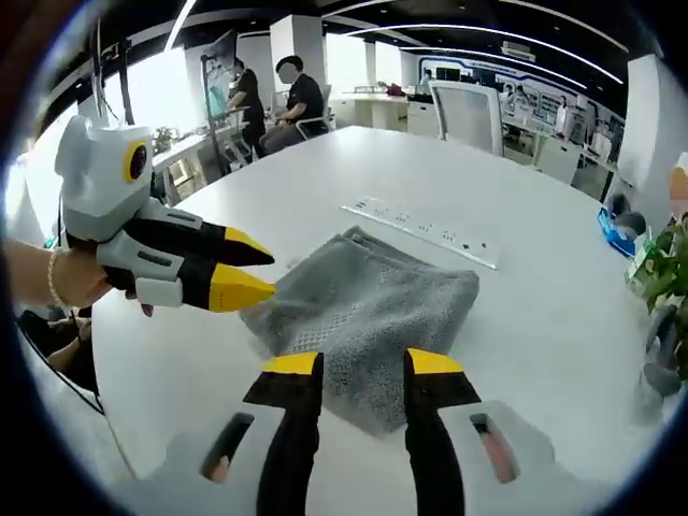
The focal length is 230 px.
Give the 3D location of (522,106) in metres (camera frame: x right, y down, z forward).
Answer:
(2.169, -1.877, 1.894)

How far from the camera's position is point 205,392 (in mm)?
167

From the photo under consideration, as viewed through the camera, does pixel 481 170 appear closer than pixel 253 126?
Yes

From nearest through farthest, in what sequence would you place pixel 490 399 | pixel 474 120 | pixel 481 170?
pixel 490 399 → pixel 481 170 → pixel 474 120

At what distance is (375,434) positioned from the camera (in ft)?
0.480

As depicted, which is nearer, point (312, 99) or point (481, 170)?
point (481, 170)

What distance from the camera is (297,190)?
1.560 ft

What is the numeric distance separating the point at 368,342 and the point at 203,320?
218 mm

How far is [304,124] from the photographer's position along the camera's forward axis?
1846mm

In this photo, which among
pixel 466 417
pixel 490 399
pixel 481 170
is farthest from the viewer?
pixel 481 170

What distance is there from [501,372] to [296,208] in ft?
1.362

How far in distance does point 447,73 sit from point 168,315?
6.586 metres

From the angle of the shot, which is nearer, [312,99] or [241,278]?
[241,278]

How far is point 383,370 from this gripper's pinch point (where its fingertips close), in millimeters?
43

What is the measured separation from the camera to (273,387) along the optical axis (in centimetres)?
7.4

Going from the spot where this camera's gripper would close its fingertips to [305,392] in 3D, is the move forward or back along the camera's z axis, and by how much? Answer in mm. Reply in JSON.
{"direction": "back", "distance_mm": 55}

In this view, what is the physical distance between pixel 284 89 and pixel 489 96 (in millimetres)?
3887

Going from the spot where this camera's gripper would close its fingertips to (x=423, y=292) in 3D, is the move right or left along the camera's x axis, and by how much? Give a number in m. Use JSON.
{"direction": "right", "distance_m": 0.052}

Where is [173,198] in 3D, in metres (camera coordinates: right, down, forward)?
(-1.764, -0.513, 1.636)

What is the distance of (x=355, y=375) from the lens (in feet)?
0.502

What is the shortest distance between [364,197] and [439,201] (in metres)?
0.145

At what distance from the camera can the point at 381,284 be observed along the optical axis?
23.4 centimetres

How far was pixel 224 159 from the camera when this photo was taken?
1855mm

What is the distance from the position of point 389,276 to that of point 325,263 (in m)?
0.073

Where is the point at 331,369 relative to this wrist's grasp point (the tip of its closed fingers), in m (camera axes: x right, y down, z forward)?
(-0.030, 0.036, 0.031)

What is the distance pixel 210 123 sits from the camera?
4.300 ft

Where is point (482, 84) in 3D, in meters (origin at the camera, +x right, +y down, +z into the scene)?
(3.165, -4.193, 3.892)
